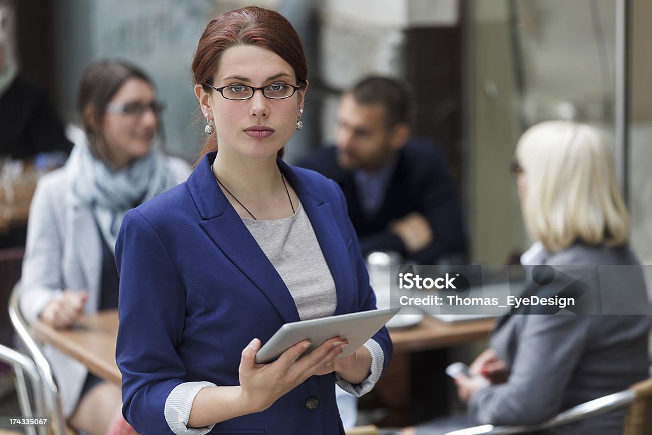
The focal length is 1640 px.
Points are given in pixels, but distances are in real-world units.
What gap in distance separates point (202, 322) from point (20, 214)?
6445mm

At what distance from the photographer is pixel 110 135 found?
6.86m

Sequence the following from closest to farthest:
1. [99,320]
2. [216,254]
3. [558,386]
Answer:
[216,254]
[558,386]
[99,320]

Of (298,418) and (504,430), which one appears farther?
(504,430)

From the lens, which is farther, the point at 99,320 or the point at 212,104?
the point at 99,320

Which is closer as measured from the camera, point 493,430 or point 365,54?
point 493,430

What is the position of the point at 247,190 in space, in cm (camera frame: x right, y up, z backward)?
(-16, 5, -336)

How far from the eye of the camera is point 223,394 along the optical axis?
299 cm

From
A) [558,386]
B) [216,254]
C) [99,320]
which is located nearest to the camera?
[216,254]

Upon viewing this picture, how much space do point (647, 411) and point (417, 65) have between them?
5.04 metres

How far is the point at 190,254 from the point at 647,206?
461cm

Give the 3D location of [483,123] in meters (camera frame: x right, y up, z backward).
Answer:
(0.94, 0.56, -9.79)

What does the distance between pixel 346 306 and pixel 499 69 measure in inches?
249

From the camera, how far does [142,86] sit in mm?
6836

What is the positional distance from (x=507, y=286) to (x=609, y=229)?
703mm

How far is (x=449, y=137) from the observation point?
32.4ft

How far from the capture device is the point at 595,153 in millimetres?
5242

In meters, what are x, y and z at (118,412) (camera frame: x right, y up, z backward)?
(-0.69, -0.65, -5.46)

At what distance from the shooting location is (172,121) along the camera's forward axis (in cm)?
1321

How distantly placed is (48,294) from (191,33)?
6.65 m

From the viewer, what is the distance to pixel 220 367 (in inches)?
123

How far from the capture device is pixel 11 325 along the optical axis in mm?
7039

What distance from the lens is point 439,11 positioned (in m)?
9.65
